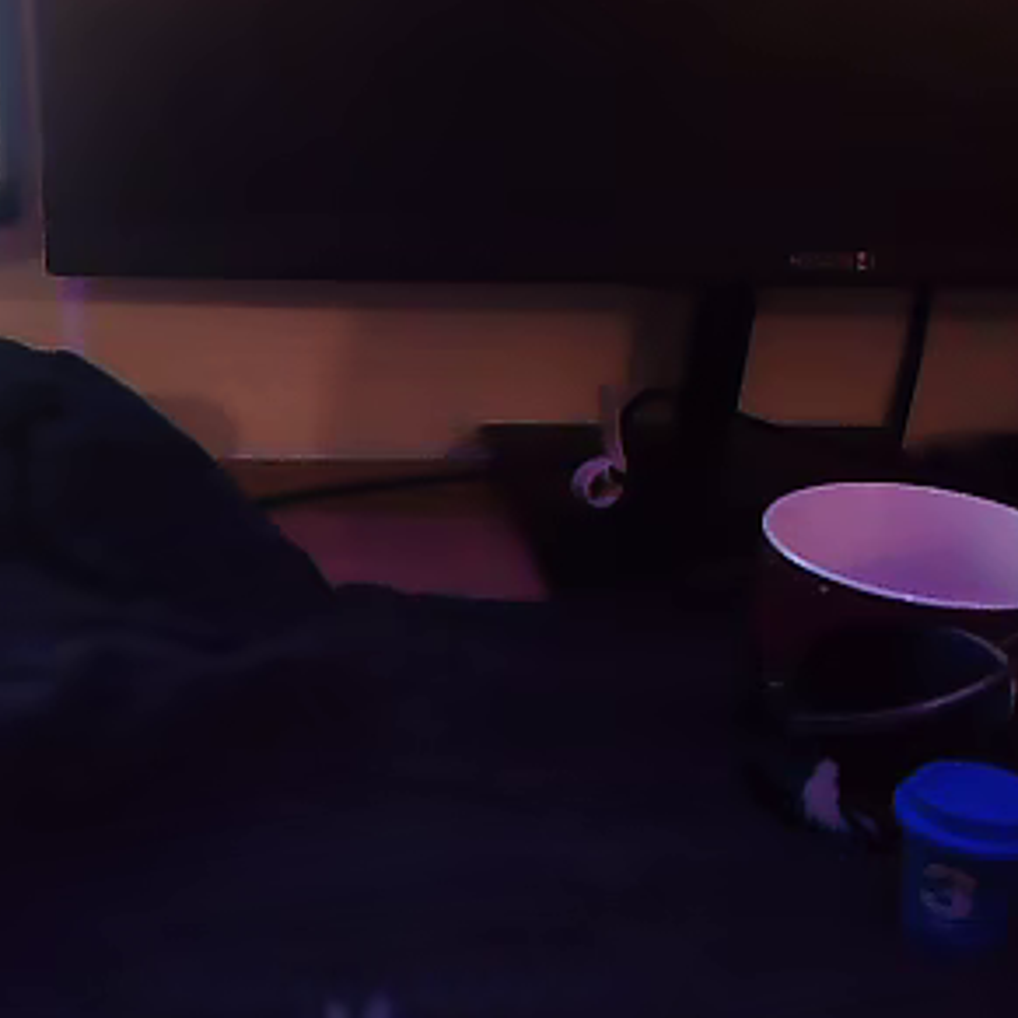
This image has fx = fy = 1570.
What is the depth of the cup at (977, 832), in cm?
37.3
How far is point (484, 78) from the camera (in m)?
0.524
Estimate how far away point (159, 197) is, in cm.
54.4
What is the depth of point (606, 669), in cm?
50.3
